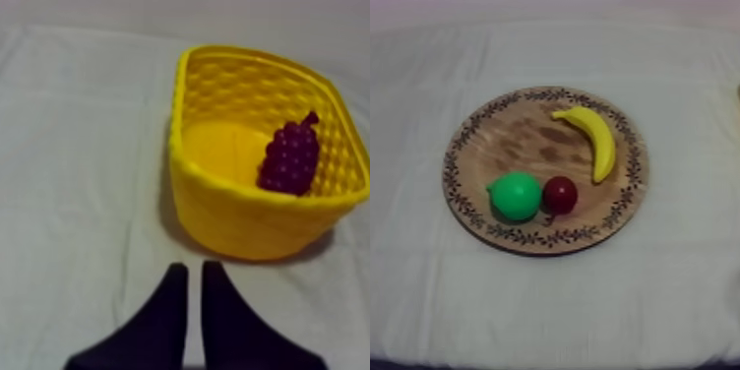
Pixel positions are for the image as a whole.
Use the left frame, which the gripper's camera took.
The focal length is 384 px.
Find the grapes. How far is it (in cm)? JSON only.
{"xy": [291, 157], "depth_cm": 39.1}
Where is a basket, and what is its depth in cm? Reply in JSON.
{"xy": [248, 219], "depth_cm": 30.3}
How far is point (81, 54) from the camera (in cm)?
54.0
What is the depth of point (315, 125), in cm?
44.4
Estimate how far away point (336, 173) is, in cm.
38.6
